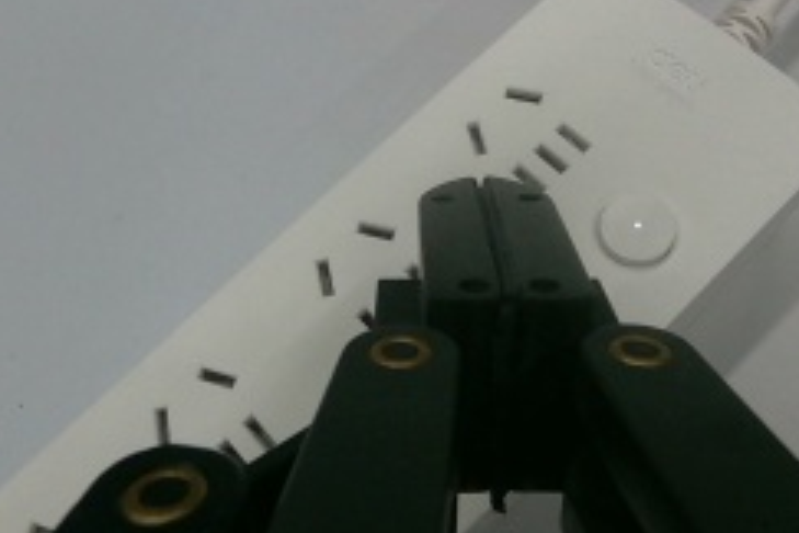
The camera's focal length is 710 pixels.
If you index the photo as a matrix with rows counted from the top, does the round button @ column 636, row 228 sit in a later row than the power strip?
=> yes
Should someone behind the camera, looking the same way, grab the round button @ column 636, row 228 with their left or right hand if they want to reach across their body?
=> left
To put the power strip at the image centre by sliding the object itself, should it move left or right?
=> left
